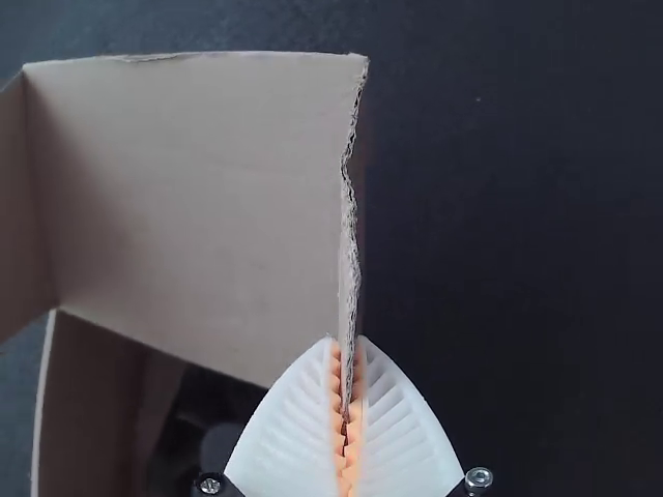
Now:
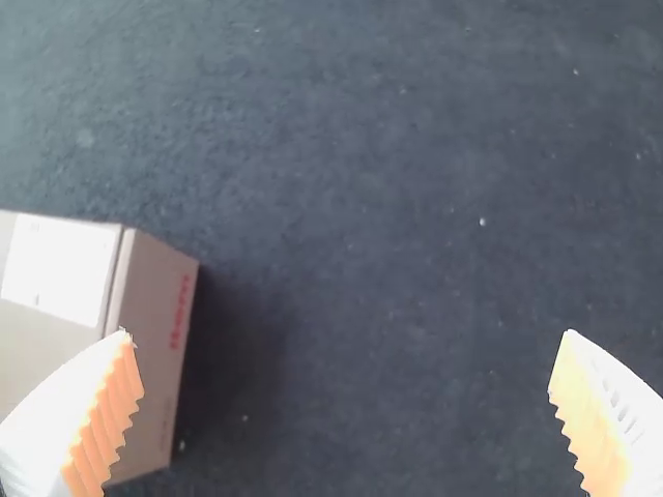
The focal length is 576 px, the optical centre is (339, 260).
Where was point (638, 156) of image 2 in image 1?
out of view
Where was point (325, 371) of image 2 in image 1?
out of view
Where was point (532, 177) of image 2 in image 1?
out of view
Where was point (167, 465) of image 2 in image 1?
out of view
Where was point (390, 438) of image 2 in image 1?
out of view
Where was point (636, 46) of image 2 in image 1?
out of view
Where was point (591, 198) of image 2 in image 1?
out of view
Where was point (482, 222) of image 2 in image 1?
out of view
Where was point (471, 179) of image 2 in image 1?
out of view
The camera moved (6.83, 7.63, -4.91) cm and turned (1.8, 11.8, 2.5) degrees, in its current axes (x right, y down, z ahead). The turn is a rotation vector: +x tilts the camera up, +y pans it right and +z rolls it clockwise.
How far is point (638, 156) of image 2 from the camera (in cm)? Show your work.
Match in image 1: out of view, so can't triangulate
Estimated depth ≈ 31.2 cm
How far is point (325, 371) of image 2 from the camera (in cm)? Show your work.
Match in image 1: out of view, so can't triangulate
Estimated depth ≈ 31.1 cm
